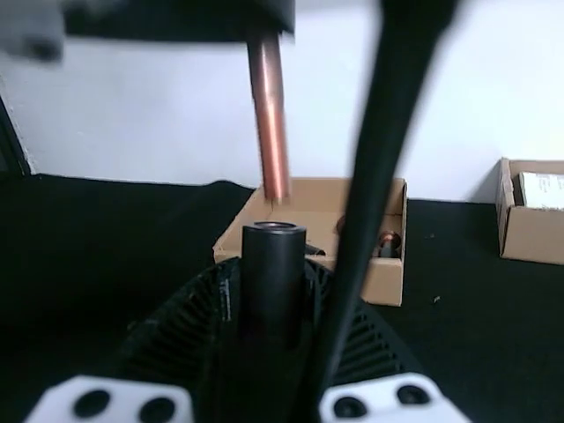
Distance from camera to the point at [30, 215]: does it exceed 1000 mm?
no
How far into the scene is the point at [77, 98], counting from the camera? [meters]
about 0.560 m
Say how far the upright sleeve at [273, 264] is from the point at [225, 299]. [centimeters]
about 1.7 cm
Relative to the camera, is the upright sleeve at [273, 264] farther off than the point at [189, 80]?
no
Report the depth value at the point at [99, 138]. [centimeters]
about 58.4 cm
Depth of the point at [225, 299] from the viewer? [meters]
about 0.112 m
